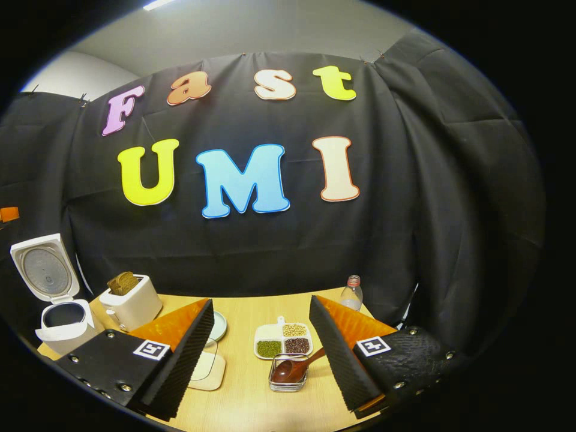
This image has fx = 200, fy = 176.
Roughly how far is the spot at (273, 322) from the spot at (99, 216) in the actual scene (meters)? 0.942 meters
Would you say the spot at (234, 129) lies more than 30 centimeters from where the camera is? yes
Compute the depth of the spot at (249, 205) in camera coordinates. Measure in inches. 28.2 inches
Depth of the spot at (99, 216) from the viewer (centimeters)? 58.9 centimeters
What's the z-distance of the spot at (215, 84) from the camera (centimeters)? 64.4 centimeters
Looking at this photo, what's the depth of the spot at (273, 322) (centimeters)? 52.2 centimeters
